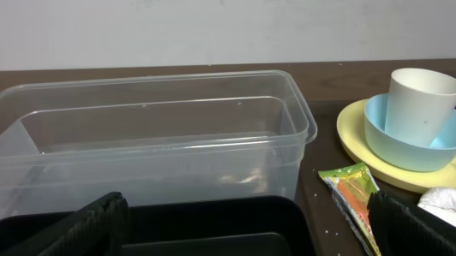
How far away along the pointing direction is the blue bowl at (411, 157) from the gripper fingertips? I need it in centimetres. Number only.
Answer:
18
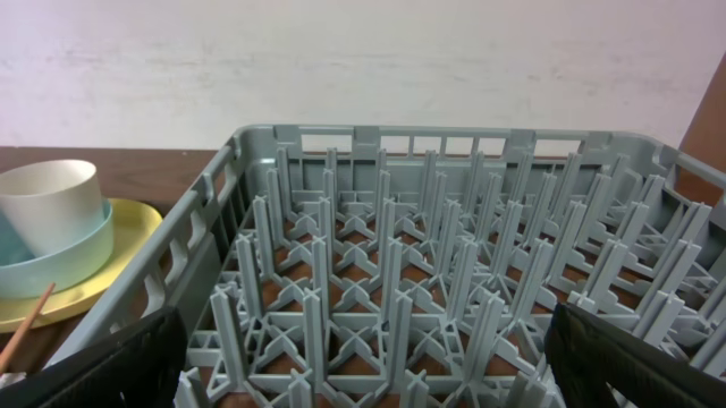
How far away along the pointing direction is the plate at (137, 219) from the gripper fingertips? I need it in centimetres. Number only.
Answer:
30
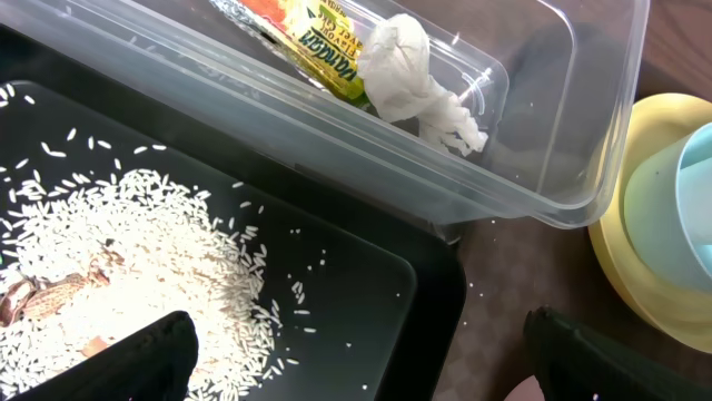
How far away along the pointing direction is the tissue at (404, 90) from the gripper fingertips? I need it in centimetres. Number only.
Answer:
12
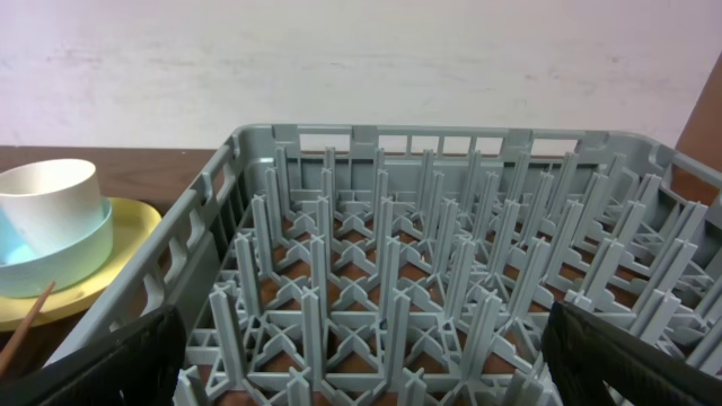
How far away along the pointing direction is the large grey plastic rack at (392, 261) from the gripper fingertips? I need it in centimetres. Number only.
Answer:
15
